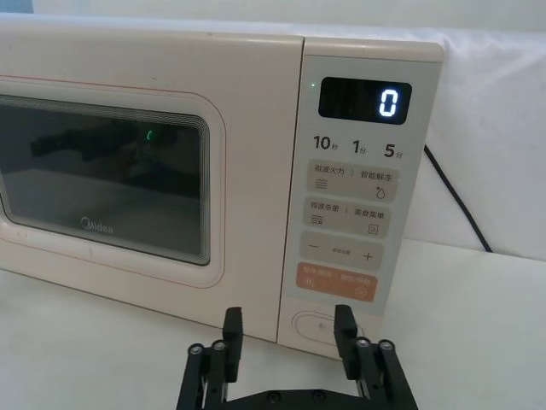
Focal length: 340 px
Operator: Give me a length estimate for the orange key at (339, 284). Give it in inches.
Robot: 2.3 inches
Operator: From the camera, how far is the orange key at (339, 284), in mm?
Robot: 251 millimeters
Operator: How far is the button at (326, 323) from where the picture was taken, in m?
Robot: 0.267 meters
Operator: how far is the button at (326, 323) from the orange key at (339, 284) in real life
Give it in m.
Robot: 0.039 meters
